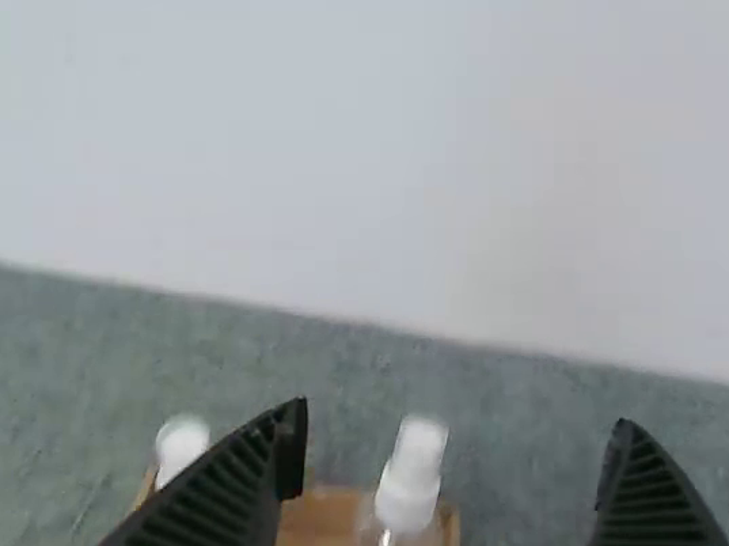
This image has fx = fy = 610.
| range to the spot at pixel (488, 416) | 433 millimetres |
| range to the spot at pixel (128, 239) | 446 millimetres |
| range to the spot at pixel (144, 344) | 444 millimetres |
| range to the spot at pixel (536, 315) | 449 millimetres |
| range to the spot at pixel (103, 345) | 439 millimetres |
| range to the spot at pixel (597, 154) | 348 millimetres |
